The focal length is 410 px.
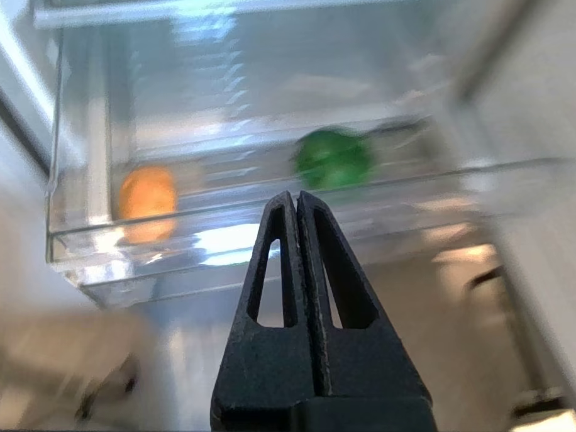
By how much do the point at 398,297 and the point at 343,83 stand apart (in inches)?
36.27

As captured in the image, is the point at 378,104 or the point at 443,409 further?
the point at 443,409

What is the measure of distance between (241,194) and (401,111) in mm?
267

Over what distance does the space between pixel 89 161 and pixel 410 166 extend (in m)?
0.438

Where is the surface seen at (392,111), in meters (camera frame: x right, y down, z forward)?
(0.151, -0.153, 0.605)

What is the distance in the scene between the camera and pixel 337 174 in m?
0.450

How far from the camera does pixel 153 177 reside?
0.432m

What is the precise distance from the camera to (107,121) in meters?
0.472

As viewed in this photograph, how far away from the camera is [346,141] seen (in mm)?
462

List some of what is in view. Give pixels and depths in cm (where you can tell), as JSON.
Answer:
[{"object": "potato", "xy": [148, 194]}, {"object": "pepper", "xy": [334, 158], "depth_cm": 45.0}]

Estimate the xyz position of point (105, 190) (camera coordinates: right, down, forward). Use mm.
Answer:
(-196, -28, 423)

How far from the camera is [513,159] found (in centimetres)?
45.1

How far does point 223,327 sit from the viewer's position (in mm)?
1207

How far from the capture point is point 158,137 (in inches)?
21.13

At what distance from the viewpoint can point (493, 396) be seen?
122.6cm

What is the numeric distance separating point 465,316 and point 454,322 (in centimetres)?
4.7
